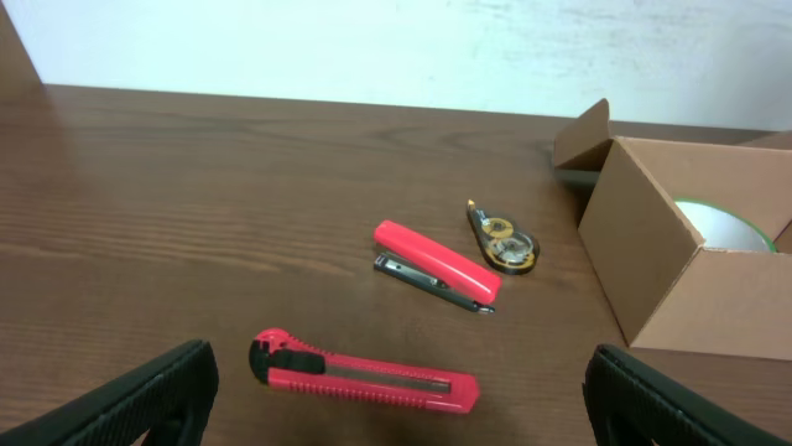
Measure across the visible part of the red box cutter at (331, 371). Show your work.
Actual span: about 14.0 cm
Opposite edges: (251, 352), (472, 405)
Apparent span = sqrt((472 - 251)^2 + (405 - 352)^2) = 227 px
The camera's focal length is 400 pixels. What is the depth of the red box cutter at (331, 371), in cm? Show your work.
Distance from the camera = focal length * actual span / apparent span = 400 * 14.0 / 227 = 24.7 cm
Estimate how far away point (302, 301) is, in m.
0.30
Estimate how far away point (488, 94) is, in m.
0.58
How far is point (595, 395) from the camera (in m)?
0.09
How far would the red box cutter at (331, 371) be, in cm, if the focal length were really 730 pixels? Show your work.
Distance from the camera = focal length * actual span / apparent span = 730 * 14.0 / 227 = 45.0 cm
